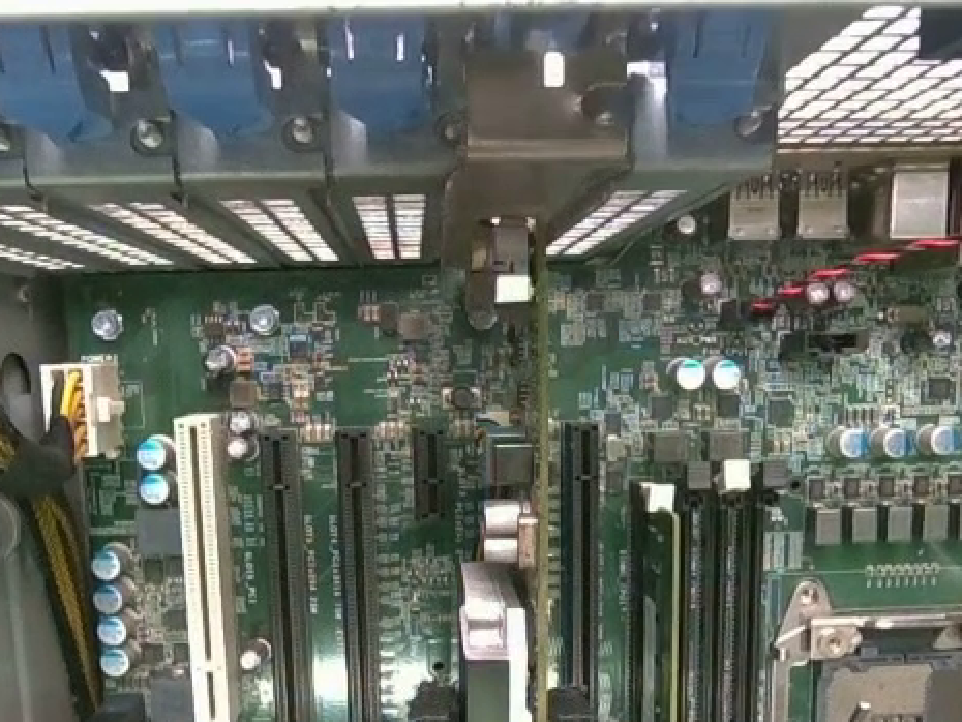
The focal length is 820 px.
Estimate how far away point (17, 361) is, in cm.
20.6
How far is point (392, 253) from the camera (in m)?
0.195
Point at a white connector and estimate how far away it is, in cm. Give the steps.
Pixel: (197, 433)
Endpoints: (184, 575), (233, 572)
Size in the image = √((233 − 184)² + (575 − 572)²) = 49 px
Physical size ≈ 1.3 cm
Depth = focal length × physical size ÷ size in the image = 820 × 1.3 ÷ 49 = 21.8 cm
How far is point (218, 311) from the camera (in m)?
0.219
